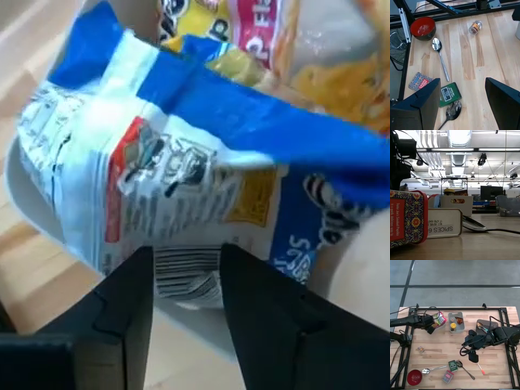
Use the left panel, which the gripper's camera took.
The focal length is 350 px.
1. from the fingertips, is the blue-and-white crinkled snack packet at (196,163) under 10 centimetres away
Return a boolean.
True
